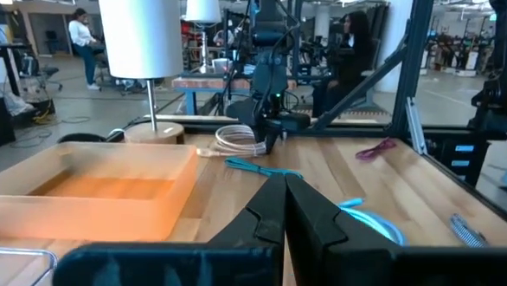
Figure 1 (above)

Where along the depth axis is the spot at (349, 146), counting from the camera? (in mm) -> About 703 millimetres
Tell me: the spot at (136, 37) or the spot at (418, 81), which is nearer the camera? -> The spot at (136, 37)
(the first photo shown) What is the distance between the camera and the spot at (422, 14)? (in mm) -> About 653 millimetres
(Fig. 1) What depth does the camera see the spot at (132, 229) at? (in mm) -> About 358 millimetres
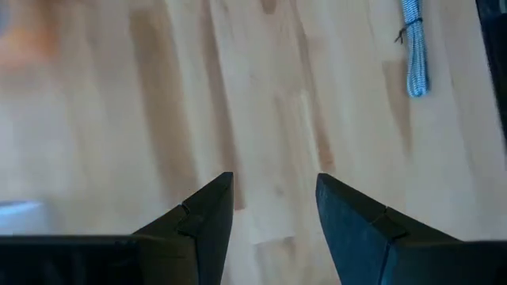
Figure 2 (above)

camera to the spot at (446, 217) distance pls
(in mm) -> About 300 millimetres
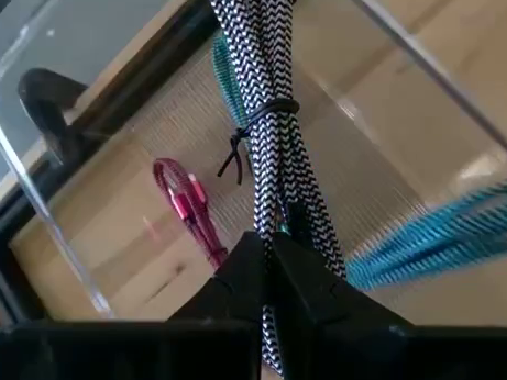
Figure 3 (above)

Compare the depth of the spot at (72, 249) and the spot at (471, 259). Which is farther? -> The spot at (72, 249)
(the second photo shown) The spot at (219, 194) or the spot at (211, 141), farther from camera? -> The spot at (211, 141)
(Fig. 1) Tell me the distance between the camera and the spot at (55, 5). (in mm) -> About 5040 millimetres
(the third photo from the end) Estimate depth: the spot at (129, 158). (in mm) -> About 520 millimetres
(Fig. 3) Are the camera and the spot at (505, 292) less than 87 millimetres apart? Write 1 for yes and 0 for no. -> 0
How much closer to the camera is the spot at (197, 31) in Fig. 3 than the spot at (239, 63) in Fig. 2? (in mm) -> 41 millimetres
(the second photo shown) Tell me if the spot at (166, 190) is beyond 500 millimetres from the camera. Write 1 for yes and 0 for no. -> 0
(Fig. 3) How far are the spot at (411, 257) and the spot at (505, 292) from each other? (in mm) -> About 120 millimetres
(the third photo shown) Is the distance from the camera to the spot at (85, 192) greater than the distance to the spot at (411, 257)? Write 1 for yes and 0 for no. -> 1
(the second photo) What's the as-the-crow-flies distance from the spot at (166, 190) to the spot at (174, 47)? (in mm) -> About 158 millimetres
